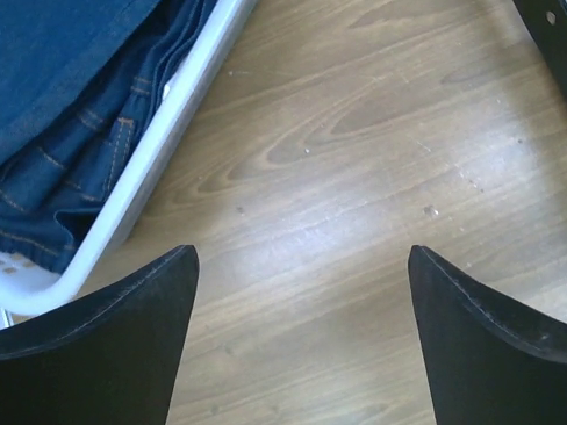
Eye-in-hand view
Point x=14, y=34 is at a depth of 11.4 inches.
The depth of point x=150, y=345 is 4.5 inches.
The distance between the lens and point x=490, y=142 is 13.3 inches.
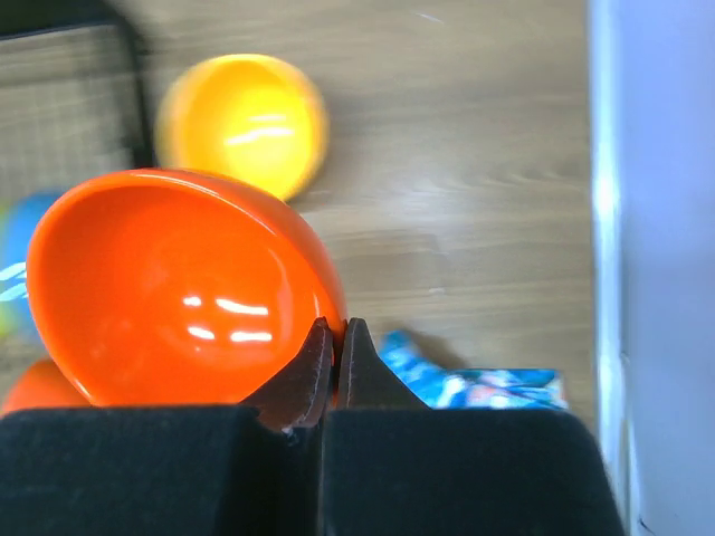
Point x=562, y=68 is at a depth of 13.3 inches.
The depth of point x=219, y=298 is 6.8 inches.
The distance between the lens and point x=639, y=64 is 11.4 inches.
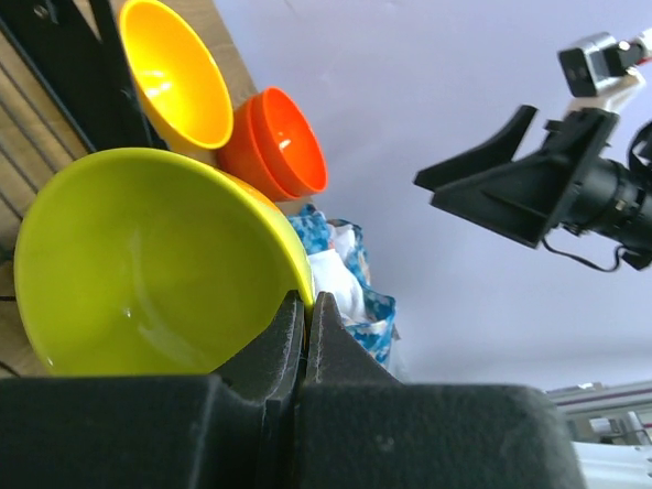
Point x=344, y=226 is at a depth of 23.0 inches.
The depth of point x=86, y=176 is 5.3 inches.
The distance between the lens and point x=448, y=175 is 15.2 inches.
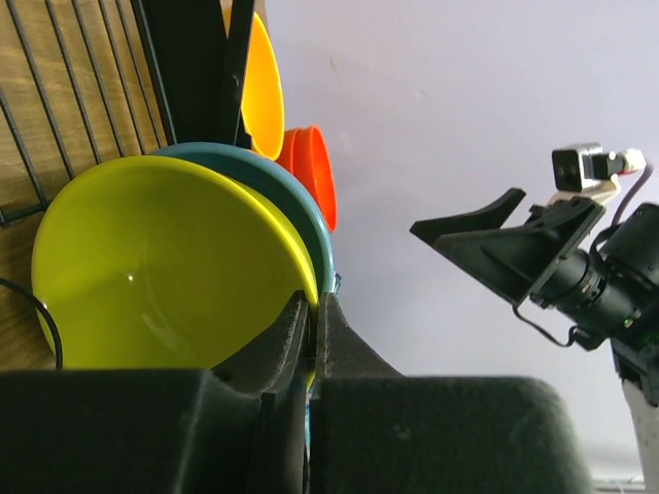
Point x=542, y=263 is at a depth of 12.6 inches.
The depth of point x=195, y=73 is 8.9 inches.
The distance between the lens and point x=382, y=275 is 26.8 inches.
